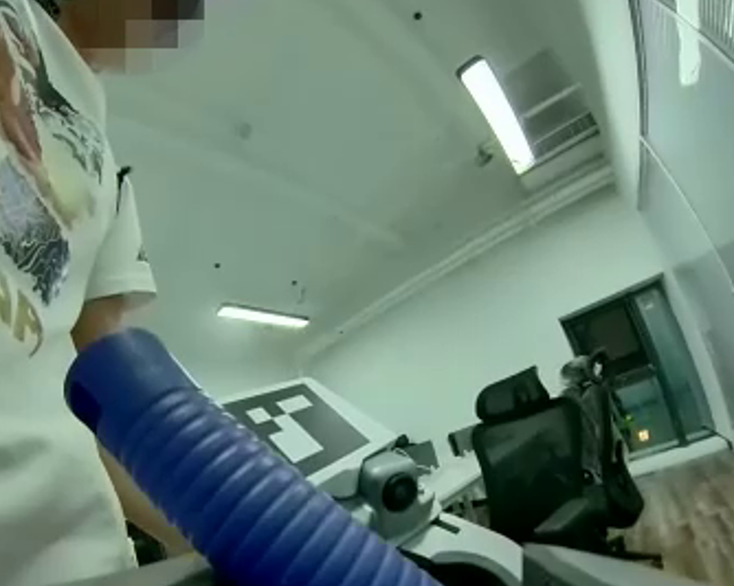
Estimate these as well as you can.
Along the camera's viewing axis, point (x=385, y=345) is 475.3 cm out.
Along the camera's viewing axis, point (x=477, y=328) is 399.5 cm out.
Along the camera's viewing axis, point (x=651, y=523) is 139.2 cm out.
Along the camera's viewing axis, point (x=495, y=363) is 376.3 cm out.
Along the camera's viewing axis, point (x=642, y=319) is 301.2 cm out.
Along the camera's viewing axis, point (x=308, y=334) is 564.5 cm out.
